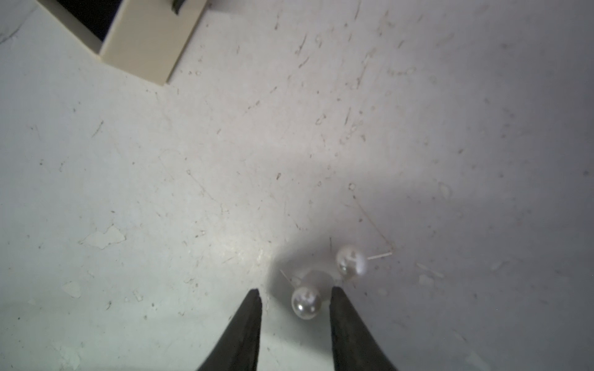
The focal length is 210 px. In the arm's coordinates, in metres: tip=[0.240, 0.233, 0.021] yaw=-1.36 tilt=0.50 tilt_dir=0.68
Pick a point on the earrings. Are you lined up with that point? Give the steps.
Earrings: pixel (306, 302)
Going straight down, the gripper lands at: (297, 294)
Error right in the picture ≈ 0.005 m
Error up in the picture ≈ -0.002 m
Picture right, in the arm's axes = (cos(yaw), sin(yaw)) = (cos(-1.36), sin(-1.36)) = (0.209, -0.978)
Picture up, in the arm's axes = (-sin(yaw), cos(yaw)) = (0.978, 0.209)
Move = error right * picture right + error up * picture up = 0.005 * (0.209, -0.978) + (-0.002) * (0.978, 0.209) = (-0.001, -0.005) m
Goal = tip + move = (0.240, 0.233) + (-0.001, -0.005) = (0.239, 0.228) m
Distance to move = sqrt((-0.001)^2 + (-0.005)^2) = 0.005 m
Lined up (within 0.02 m)? 0.005 < 0.02, so yes
